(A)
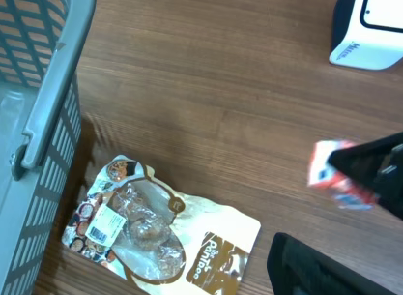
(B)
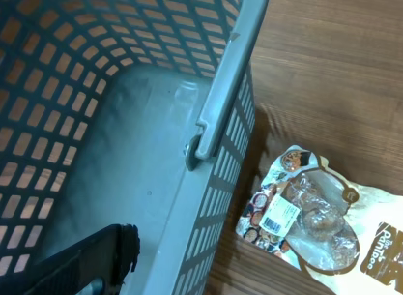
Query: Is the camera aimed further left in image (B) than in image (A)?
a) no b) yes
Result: b
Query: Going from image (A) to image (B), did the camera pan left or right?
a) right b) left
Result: b
